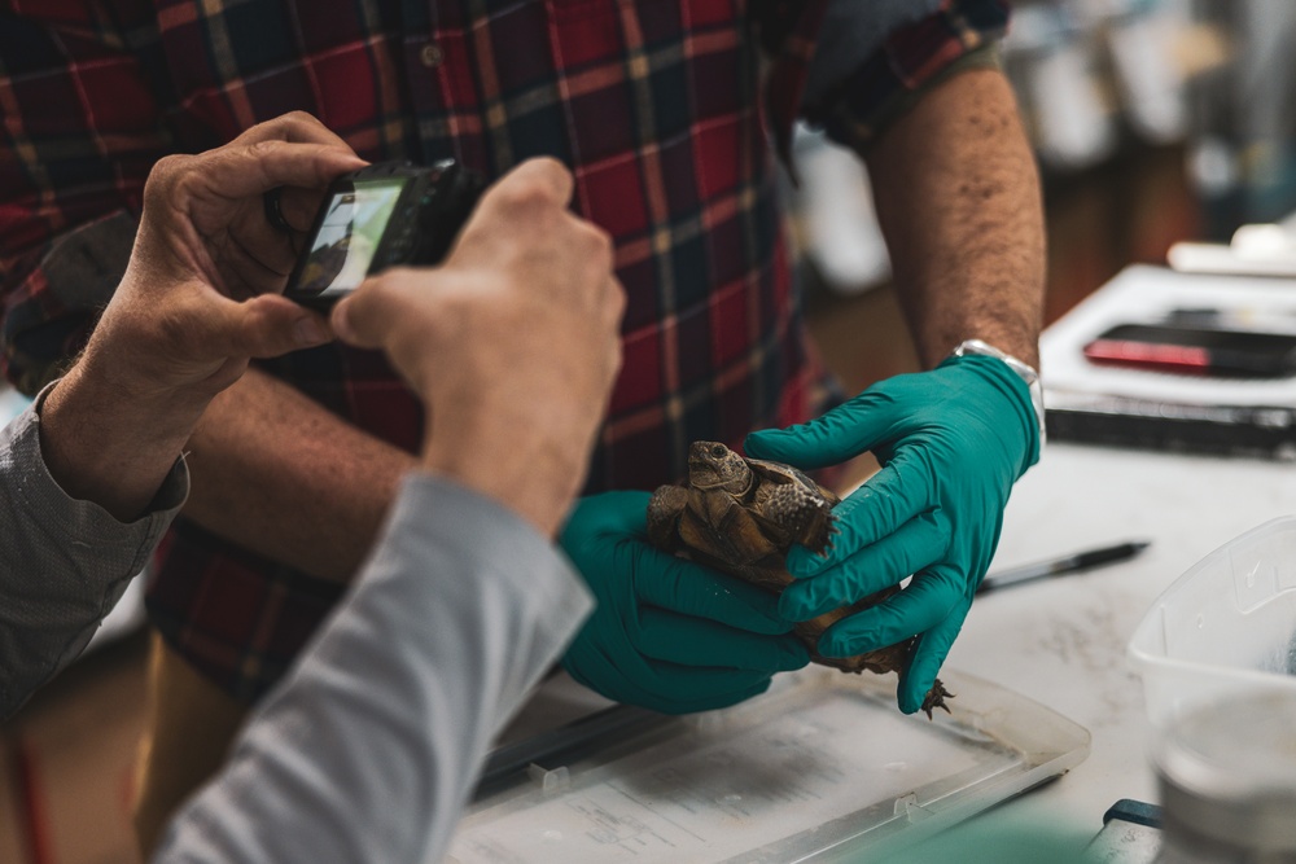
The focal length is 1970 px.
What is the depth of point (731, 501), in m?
1.03
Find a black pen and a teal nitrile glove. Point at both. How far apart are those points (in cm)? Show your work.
Black pen: at (1062, 565), depth ≈ 124.6 cm
Teal nitrile glove: at (910, 505), depth ≈ 102.6 cm
Difference across the image ≈ 13.3 cm
Depth difference = 124.6 - 102.6 = 22.0 cm
Straight-line distance = √(difference across the image² + depth difference²) = √(13.3² + 22.0²) = 25.7 cm
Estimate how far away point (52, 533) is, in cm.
100.1
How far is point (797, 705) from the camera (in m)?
1.10
